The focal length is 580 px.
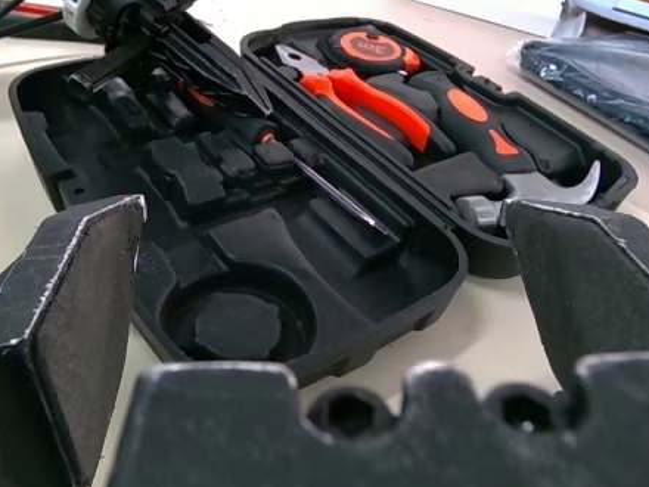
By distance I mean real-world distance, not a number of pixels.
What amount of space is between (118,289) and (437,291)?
168mm

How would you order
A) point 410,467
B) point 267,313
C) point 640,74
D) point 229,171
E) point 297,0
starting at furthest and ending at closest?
point 297,0 → point 640,74 → point 229,171 → point 267,313 → point 410,467

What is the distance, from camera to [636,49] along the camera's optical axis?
49.8 cm

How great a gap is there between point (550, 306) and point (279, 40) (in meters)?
0.36

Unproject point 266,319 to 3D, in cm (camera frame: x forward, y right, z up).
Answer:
(22.3, -2.2, -2.8)

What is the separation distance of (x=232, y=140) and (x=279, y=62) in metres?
0.10

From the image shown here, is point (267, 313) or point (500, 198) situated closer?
point (267, 313)

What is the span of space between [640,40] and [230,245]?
47.0 cm

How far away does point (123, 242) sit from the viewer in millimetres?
91

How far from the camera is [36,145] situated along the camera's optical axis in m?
0.26

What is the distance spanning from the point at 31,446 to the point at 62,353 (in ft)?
0.04

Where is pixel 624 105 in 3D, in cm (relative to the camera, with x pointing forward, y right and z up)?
(42.6, 21.7, 10.0)

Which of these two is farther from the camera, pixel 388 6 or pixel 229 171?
pixel 388 6

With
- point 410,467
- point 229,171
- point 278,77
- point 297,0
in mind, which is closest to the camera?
point 410,467

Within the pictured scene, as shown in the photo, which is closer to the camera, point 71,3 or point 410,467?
point 410,467

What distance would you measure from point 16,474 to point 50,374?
1.2 centimetres

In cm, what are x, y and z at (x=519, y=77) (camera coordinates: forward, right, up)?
(49.3, 16.5, 14.1)

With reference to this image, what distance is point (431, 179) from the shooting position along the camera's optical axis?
0.988 feet

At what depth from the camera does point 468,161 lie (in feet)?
1.06

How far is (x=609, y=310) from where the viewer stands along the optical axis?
0.07 metres

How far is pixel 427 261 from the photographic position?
0.27m

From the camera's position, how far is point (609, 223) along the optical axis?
7.8 cm

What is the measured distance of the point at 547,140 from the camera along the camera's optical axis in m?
0.35
